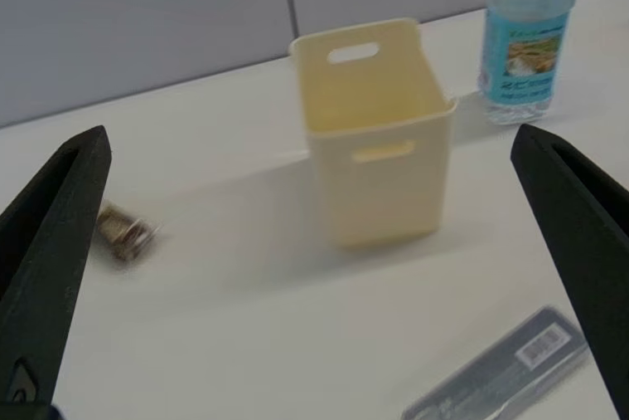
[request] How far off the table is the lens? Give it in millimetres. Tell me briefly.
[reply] The camera is at 345 millimeters.
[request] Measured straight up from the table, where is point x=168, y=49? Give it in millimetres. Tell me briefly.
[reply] It's 46 millimeters up.
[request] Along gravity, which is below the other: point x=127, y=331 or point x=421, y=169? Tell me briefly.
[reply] It's point x=127, y=331.
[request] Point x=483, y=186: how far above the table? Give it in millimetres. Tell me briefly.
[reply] It's 0 millimeters up.
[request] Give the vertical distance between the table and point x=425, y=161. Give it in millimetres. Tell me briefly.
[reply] It's 84 millimeters up.
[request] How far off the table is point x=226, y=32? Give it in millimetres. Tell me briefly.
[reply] Its height is 48 millimeters.
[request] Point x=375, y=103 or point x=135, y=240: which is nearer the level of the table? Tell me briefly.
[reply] It's point x=135, y=240.
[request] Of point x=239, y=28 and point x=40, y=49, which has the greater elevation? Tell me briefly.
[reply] It's point x=40, y=49.
